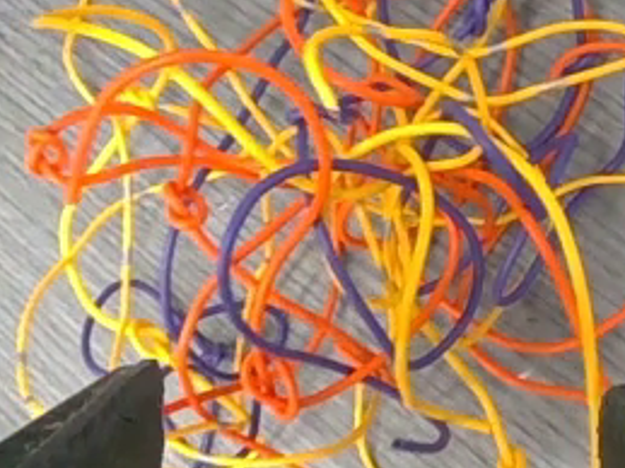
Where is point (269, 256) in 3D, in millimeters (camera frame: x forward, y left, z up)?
(220, 9, -5)

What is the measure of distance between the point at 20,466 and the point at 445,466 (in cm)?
12.8

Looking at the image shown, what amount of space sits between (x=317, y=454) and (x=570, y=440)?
0.184 feet

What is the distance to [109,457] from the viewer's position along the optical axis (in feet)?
0.401

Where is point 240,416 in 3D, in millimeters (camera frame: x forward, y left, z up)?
(236, 16, -41)

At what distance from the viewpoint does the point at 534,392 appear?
0.209m

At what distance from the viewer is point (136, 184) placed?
0.251m

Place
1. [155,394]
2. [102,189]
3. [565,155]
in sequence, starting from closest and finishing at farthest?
[155,394] → [565,155] → [102,189]

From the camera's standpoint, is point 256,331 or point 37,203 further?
point 37,203

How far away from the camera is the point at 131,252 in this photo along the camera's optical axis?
0.252 meters

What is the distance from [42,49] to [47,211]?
40 millimetres

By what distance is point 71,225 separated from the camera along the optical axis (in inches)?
10.07

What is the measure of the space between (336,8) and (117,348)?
0.314ft

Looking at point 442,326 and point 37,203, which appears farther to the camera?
point 37,203

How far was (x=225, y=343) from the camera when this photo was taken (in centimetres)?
23.9

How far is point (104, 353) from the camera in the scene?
25.6 cm

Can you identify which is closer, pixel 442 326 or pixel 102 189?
pixel 442 326

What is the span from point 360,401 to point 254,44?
3.23 inches

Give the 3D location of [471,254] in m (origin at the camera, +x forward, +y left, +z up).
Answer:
(0.197, -0.030, -0.004)

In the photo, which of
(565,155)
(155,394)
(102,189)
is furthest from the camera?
(102,189)

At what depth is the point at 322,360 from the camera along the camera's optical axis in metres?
0.220

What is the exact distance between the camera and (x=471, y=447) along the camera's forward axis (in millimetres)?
215

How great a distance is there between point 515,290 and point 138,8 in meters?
0.113
